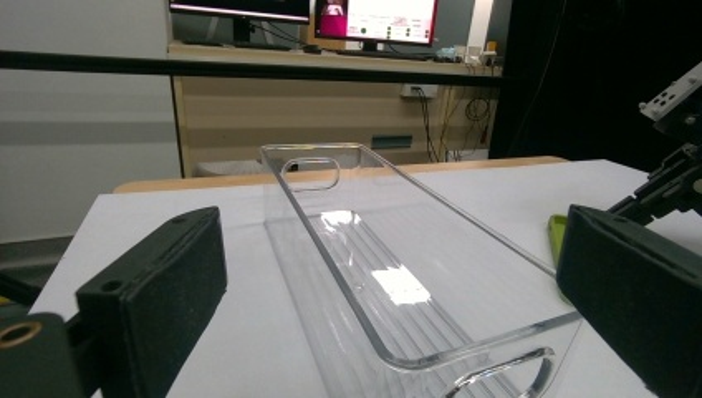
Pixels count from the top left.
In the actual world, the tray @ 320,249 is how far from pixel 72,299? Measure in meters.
0.19 m
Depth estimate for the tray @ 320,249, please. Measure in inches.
Its depth is about 6 in.
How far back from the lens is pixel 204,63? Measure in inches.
The camera is 40 in from pixel 204,63.
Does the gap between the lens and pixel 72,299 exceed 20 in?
No.
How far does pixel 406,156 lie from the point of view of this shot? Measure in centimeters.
It's 181 cm away.
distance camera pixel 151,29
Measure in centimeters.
Its depth is about 118 cm.
